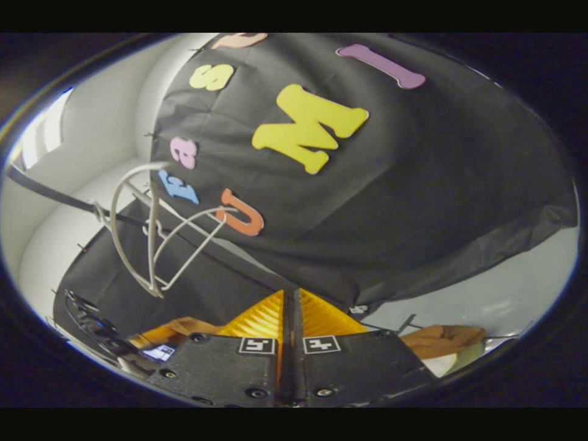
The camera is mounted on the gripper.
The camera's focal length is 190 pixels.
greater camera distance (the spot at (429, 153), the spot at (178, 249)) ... The spot at (178, 249)
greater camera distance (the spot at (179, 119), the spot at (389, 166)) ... The spot at (179, 119)
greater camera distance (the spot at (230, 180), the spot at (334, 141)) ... The spot at (230, 180)
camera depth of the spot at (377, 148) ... 47.0 cm
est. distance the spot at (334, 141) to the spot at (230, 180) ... 50.3 cm
